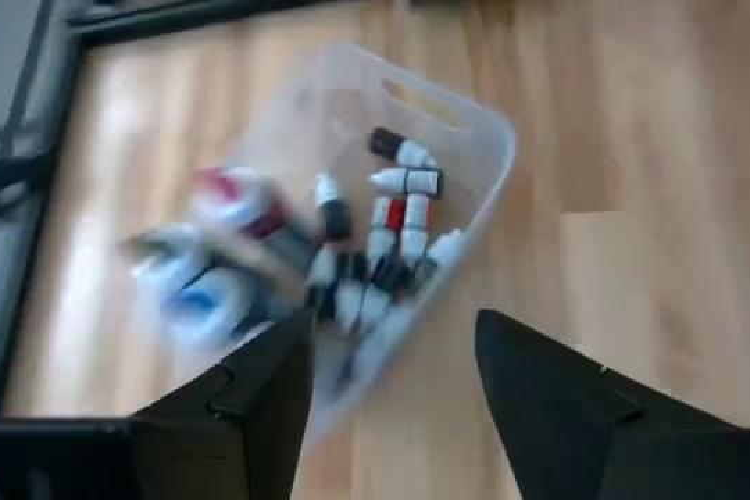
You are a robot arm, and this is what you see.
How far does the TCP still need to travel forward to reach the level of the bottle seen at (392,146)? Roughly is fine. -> 20 centimetres.
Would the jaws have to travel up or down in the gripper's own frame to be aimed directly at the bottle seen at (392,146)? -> Up.
